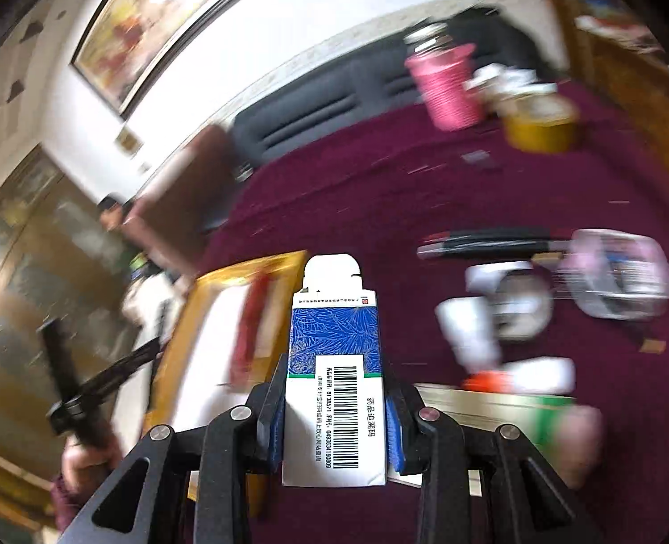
* **pixel (486, 177) distance to camera:** 0.304 m.
* **the blue-and-white carton near (334, 370) / pixel (390, 495) distance:** 0.164 m.
* **farther of the blue-and-white carton near (334, 370) and the tray near (193, 312):** The tray.
* **depth excess of pixel (174, 189) over pixel (206, 280):** 0.863 m.
* **pixel (334, 481) z distance from camera:** 0.068 m.
* **distance camera to pixel (488, 304):** 0.194 m.
